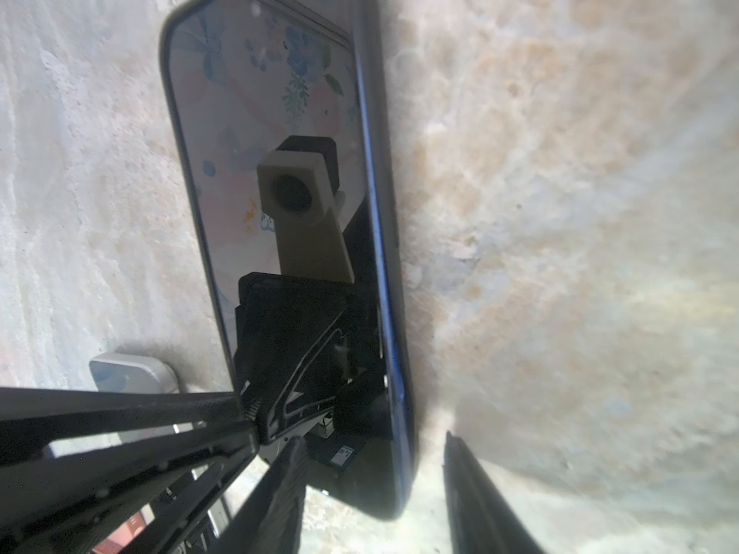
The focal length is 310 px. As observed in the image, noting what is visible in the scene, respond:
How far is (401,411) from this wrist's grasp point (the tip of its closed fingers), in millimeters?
15

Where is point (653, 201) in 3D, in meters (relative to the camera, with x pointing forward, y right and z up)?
(0.063, 0.059, 0.015)

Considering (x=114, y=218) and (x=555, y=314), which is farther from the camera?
(x=114, y=218)

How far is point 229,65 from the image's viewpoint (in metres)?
0.090

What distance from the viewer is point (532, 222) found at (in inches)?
2.90

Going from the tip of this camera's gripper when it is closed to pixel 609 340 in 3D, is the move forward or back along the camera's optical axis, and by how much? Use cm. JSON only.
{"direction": "back", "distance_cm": 2.1}

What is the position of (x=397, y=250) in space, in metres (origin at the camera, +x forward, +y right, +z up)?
(0.089, 0.008, 0.007)

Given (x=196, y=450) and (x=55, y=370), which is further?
(x=55, y=370)

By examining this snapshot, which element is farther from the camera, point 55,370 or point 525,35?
point 55,370

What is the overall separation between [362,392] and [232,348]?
6.1 centimetres

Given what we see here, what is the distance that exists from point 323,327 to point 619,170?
81 mm

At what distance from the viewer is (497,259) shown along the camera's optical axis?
0.079 metres

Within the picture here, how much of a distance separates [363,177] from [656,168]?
63mm

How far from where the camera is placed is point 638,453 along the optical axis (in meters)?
0.077

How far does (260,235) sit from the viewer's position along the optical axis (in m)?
0.101

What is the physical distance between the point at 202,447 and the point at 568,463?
0.112 metres

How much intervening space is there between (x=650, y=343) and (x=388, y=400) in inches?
2.65

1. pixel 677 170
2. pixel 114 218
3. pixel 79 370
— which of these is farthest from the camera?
pixel 79 370

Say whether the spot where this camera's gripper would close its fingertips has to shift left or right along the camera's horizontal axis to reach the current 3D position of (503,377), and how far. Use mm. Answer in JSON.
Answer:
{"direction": "right", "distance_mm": 37}

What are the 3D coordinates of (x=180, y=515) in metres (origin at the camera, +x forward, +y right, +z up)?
(0.105, -0.063, -0.075)

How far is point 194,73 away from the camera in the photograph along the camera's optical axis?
0.096m

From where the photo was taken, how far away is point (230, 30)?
0.285ft

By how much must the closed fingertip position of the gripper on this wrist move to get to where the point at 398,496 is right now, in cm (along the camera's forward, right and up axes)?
(0.8, 0.9, -1.7)

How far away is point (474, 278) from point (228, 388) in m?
0.121

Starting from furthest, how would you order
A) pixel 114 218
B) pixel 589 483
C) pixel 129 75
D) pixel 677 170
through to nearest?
pixel 114 218 > pixel 129 75 > pixel 589 483 > pixel 677 170

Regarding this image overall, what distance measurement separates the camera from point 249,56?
0.283 ft

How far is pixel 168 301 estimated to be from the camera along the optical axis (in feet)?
0.481
